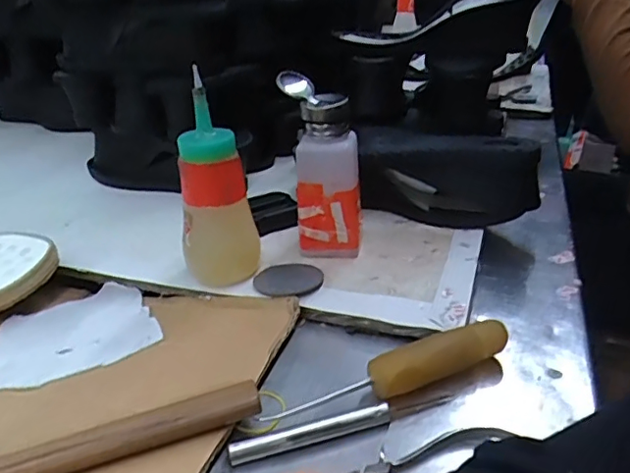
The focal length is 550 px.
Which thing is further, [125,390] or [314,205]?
[314,205]

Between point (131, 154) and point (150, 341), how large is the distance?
0.953ft

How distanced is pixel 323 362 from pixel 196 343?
9.7 cm

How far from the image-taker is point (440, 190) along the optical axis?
1.803ft

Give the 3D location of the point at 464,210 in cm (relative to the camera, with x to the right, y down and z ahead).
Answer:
(15.0, -2.6, 55.1)

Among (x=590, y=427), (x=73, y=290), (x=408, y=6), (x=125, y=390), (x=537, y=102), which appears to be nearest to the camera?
(x=590, y=427)

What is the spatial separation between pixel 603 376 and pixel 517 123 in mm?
422

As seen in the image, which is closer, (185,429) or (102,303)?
(185,429)

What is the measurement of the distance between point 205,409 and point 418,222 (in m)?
0.302

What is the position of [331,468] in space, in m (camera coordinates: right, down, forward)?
(0.010, 0.140, 0.333)

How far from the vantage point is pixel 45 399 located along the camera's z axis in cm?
38.4

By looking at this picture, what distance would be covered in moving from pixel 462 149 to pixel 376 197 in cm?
10.2

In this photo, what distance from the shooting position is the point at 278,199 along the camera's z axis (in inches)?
22.16

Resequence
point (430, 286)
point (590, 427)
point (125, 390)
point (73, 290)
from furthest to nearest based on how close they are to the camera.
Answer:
point (73, 290) → point (430, 286) → point (125, 390) → point (590, 427)

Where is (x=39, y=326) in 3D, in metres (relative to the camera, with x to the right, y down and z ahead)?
(-0.235, 0.077, 0.471)

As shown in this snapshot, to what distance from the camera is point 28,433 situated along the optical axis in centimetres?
35.6

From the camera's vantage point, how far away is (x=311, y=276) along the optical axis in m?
0.461

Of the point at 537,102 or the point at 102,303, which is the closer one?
the point at 102,303

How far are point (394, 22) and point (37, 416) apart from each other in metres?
1.514

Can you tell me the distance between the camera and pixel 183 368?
15.59 inches

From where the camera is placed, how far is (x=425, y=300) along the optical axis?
436 millimetres

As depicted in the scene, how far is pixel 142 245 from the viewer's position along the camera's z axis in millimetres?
539

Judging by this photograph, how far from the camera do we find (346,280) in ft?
1.526
